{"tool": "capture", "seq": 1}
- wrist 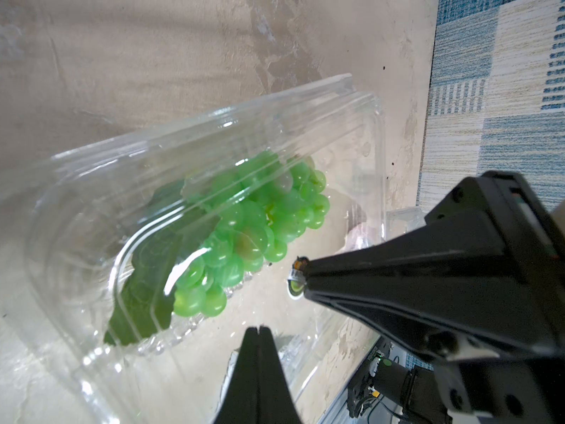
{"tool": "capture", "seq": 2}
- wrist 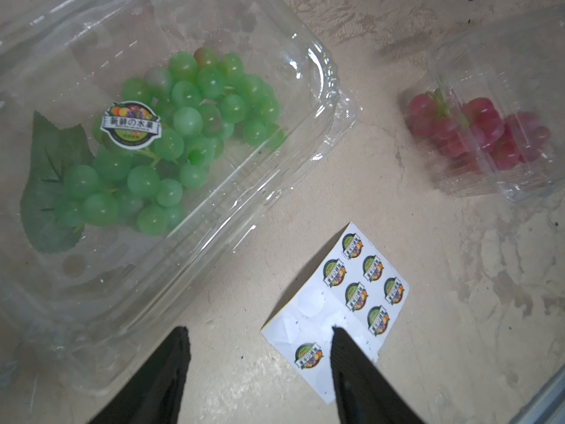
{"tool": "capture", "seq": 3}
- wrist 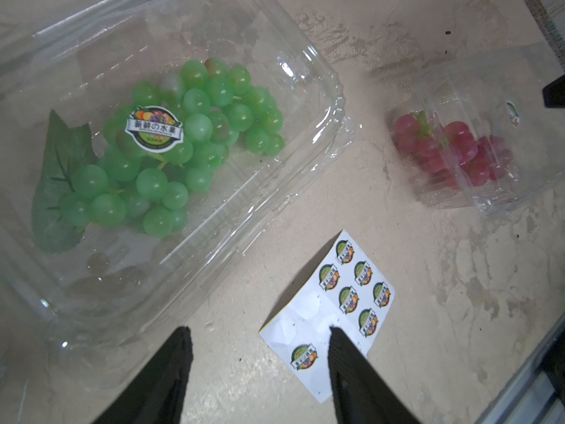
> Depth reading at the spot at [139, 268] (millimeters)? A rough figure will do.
165 mm
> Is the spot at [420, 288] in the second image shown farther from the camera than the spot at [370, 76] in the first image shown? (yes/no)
no
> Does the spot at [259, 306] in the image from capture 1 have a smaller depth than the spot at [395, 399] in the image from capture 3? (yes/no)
no
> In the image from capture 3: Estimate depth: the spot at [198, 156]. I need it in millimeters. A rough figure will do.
152 mm
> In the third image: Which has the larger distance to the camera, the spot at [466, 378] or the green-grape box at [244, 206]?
the spot at [466, 378]
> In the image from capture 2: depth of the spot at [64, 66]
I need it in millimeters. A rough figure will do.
170 mm
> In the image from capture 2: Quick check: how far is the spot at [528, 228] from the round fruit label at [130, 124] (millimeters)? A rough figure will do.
360 mm
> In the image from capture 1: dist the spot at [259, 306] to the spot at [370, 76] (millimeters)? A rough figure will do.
315 mm
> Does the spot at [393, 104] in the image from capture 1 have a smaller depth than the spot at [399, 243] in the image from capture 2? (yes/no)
no
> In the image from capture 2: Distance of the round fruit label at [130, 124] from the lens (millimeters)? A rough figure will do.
100 mm
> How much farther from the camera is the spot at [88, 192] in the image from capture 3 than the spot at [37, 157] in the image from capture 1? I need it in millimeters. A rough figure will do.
28 mm
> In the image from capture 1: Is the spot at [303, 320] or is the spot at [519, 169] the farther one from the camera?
the spot at [519, 169]
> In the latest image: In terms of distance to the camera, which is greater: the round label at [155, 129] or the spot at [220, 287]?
the spot at [220, 287]
